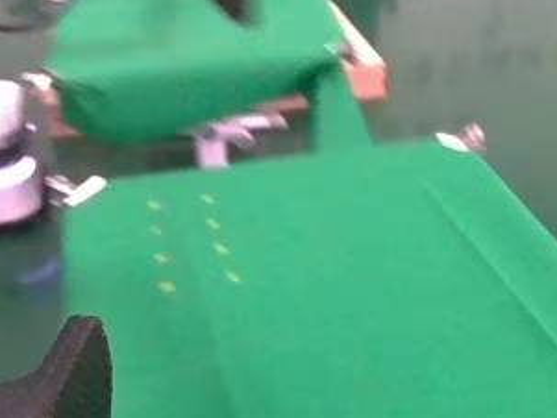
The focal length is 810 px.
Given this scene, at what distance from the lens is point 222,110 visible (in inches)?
55.63

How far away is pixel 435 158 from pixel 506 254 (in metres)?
0.216

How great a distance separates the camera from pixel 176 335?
0.780m

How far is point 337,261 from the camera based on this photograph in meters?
0.848

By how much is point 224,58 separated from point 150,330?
2.256 ft

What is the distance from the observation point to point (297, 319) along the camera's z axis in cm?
77.7

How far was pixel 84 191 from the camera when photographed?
1038 mm

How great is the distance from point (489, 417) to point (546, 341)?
110 mm

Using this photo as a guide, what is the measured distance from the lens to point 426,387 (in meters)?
0.680

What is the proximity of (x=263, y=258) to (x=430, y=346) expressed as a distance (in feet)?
0.738

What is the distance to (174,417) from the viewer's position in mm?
686

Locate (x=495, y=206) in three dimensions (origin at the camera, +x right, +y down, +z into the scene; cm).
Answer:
(24.5, -0.2, 90.4)

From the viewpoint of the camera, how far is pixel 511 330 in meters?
0.728

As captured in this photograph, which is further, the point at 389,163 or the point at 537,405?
the point at 389,163

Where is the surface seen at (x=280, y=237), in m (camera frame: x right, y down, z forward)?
(0.003, 0.033, 0.901)

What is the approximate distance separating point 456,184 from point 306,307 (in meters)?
0.276

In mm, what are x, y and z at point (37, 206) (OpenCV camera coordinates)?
(-570, -2, 1959)

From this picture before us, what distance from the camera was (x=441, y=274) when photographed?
2.662 ft

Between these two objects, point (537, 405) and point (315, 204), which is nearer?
point (537, 405)

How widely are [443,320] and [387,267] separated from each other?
0.102 m
